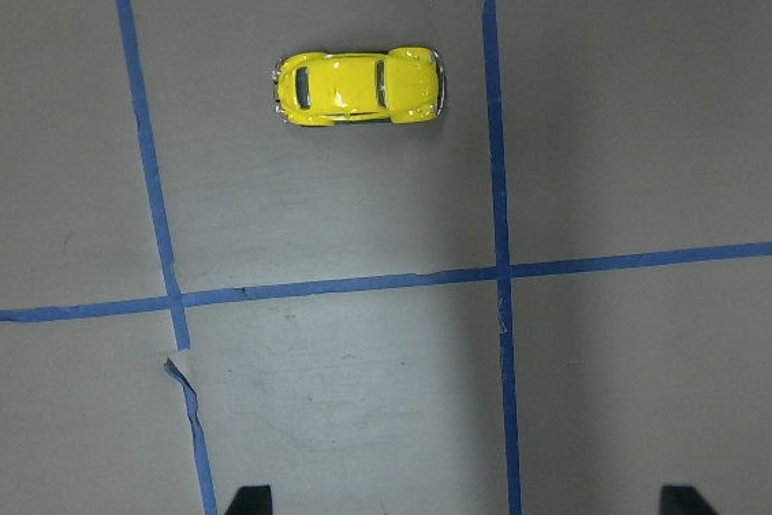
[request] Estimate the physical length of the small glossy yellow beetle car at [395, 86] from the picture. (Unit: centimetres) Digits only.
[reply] 11.2
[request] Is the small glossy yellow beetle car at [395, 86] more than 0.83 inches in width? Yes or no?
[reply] Yes
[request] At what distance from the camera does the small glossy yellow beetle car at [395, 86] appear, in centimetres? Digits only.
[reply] 40.7
